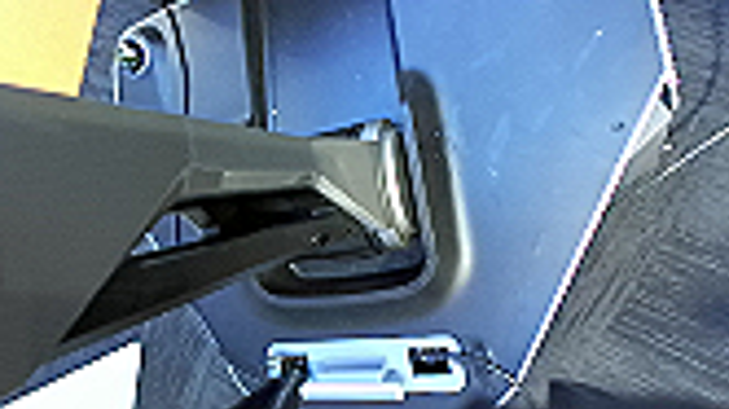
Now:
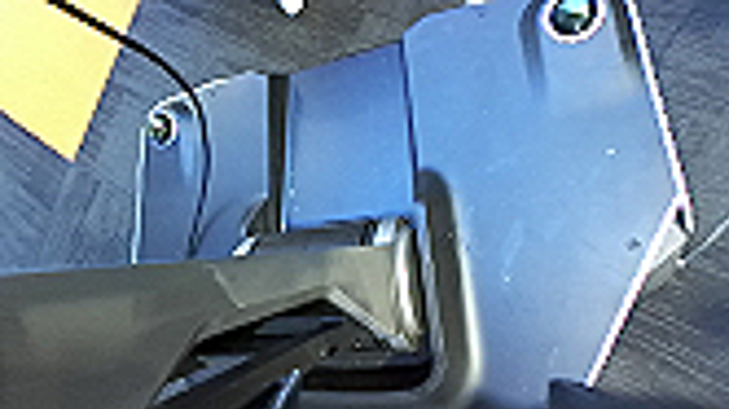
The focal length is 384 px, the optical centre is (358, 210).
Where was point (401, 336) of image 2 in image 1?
[392, 231]
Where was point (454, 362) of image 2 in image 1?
[445, 257]
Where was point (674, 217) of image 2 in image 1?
[660, 93]
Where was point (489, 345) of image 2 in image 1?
[478, 239]
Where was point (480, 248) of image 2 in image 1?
[467, 145]
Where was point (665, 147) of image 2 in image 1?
[653, 22]
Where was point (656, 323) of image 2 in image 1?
[642, 223]
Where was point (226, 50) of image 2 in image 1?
out of view
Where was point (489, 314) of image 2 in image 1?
[477, 209]
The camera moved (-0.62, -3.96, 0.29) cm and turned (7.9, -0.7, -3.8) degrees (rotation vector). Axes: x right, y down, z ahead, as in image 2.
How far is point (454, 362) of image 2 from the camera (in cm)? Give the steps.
Same point in image 1: (445, 257)
Lens distortion: small
Without the rotation = (445, 257) rotated by (-7.9, 0.7, 3.8) degrees = (447, 318)
Parallax in y = 318 - 362 = -44 px
Pixels from centre = 318 - 210 = 108 px
Depth = (focal length * move down - pixels from centre * move ahead) / parallax = (384 * (-3.96) - 108 * 0.29) / (-44) = (-1520.64 - 31.32) / (-44) = -1551.96 / (-44) = 35.3 cm
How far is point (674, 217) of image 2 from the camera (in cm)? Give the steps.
Same point in image 1: (660, 93)
Lens distortion: small
Without the rotation = (660, 93) rotated by (-7.9, 0.7, 3.8) degrees = (664, 168)
Parallax in y = 168 - 217 = -49 px
Pixels from centre = 168 - 210 = -42 px
Depth = (focal length * move down - pixels from centre * move ahead) / parallax = (384 * (-3.96) - (-42) * 0.29) / (-49) = (-1520.64 - (-12.18)) / (-49) = -1508.46 / (-49) = 30.8 cm
